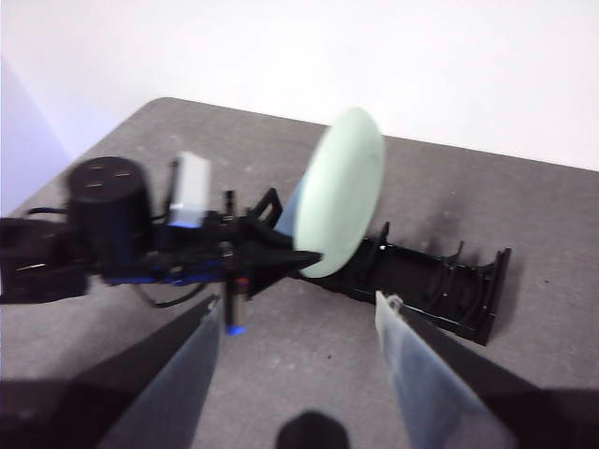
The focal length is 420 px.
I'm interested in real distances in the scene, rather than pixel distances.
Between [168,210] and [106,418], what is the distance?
319 mm

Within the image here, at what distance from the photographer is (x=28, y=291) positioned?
1.187ft

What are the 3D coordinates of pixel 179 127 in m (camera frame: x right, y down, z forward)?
(-0.316, -0.237, 1.047)

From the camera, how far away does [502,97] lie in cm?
77.1

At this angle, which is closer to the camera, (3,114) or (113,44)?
(113,44)

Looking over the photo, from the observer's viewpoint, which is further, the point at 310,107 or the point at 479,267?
the point at 310,107

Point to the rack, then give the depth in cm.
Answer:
(421, 282), 65.8 cm

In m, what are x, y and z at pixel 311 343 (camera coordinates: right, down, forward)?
(0.006, 0.177, 0.618)

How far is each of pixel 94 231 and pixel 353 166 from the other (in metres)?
0.254

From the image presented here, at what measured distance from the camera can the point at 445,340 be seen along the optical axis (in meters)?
0.101

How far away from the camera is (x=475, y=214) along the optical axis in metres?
0.746

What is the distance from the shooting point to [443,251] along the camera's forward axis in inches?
27.70

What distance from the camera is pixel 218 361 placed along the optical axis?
2.021 feet

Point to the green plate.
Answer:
[342, 192]

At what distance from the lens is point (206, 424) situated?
0.558 m

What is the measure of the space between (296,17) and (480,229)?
1.753 feet

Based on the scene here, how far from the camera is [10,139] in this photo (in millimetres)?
1424

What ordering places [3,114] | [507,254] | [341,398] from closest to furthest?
[341,398], [507,254], [3,114]

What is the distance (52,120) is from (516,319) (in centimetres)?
154.6
